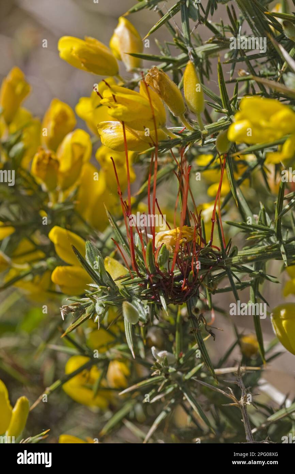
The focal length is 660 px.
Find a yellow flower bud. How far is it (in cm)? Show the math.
Pixel: (132, 137)
Edges: (98, 133), (165, 139)
Size in the image = √((165 − 98)² + (139 − 133)²) = 67 px
Physical size ≈ 1.3 cm
Depth = focal length × physical size / size in the image = 660 × 1.3 / 67 = 12.8 cm
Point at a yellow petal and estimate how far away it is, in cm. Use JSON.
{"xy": [71, 279], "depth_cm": 15.7}
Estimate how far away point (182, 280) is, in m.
0.14
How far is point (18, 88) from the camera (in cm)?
20.4
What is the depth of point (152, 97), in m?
0.13
